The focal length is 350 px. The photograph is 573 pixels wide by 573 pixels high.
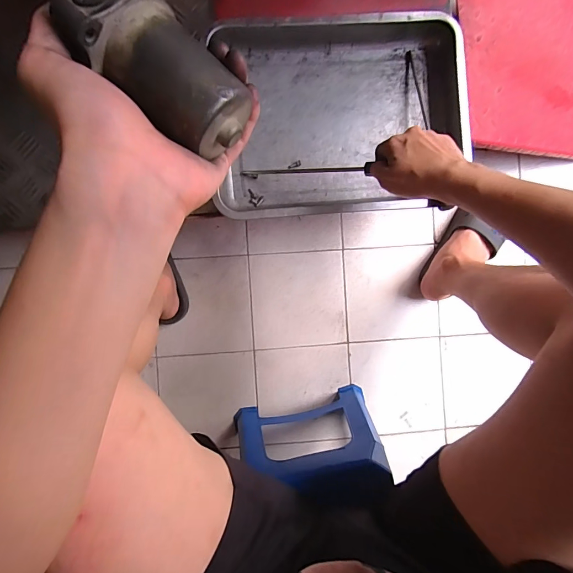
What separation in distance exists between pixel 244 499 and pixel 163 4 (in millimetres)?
395

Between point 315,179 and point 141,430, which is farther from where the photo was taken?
point 315,179

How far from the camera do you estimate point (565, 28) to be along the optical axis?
71.5cm

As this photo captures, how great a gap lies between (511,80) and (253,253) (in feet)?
1.876

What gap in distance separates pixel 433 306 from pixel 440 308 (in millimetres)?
15

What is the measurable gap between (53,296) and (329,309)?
62.6cm

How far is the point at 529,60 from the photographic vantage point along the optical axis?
65.6 centimetres

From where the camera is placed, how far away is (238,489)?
1.155ft

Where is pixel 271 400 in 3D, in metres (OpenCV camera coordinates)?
(-0.032, 0.238, 0.742)

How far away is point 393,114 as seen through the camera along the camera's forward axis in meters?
0.571

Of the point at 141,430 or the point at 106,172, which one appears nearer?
the point at 106,172

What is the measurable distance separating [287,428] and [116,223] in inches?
26.59

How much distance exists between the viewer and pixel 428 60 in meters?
0.569

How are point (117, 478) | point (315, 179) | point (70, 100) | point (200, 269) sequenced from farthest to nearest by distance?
point (200, 269)
point (315, 179)
point (117, 478)
point (70, 100)

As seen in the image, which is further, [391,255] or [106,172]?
[391,255]

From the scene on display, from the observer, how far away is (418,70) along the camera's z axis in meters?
0.564

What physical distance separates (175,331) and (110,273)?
1.921ft

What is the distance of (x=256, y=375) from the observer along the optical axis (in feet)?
2.438

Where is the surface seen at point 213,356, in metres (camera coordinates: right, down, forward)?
(-0.152, 0.147, 0.739)

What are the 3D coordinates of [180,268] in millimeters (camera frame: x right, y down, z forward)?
(-217, -38, 723)

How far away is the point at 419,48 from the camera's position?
0.566 m

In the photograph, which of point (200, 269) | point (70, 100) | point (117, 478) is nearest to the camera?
point (70, 100)

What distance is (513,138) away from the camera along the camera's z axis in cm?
63.4
